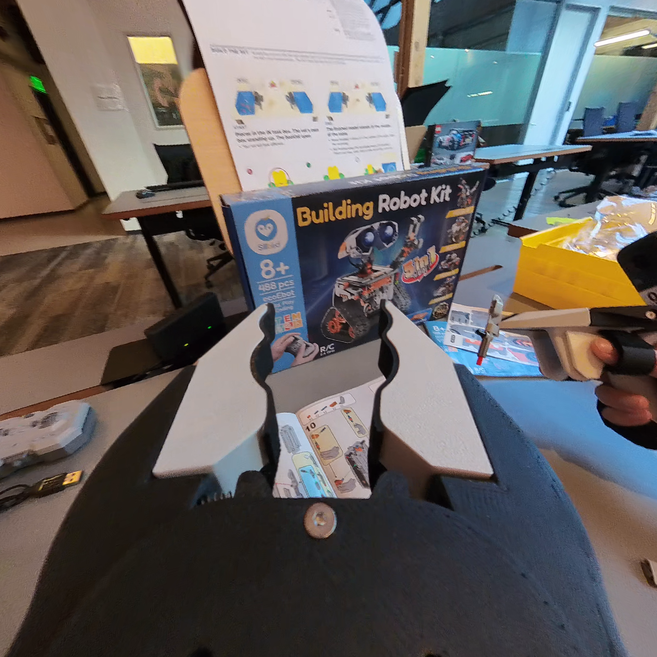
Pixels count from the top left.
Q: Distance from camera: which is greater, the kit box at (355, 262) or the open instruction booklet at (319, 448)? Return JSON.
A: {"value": "kit box"}
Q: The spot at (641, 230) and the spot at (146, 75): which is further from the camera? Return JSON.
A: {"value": "spot at (146, 75)"}
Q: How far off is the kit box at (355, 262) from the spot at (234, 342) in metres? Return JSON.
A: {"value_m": 0.26}
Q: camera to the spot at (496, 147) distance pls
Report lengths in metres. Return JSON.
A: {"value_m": 2.68}
